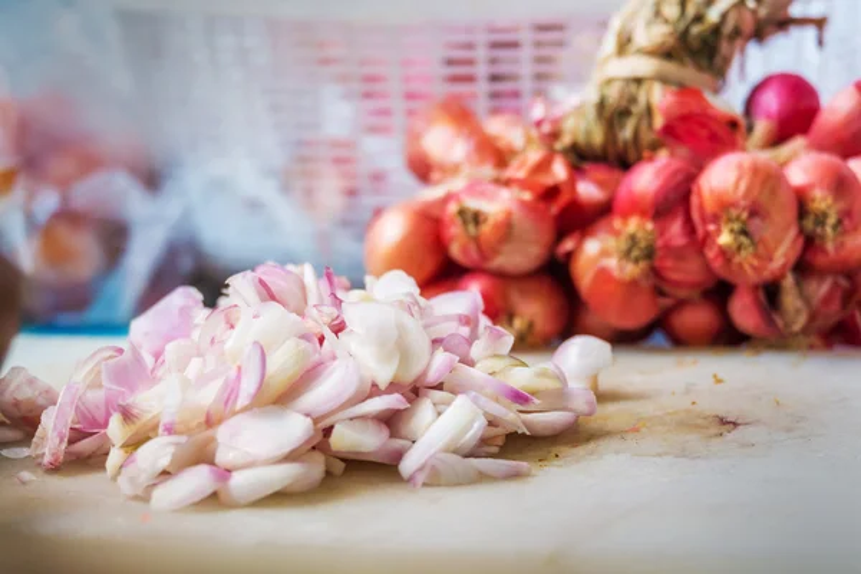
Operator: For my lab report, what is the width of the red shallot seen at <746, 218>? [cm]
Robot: 3.1 cm
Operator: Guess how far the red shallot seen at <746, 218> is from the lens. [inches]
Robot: 15.7 in
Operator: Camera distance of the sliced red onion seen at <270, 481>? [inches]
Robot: 10.7 in
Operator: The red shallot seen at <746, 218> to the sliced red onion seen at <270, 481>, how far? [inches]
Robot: 7.5 in
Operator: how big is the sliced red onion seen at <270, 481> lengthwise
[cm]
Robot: 2.2 cm
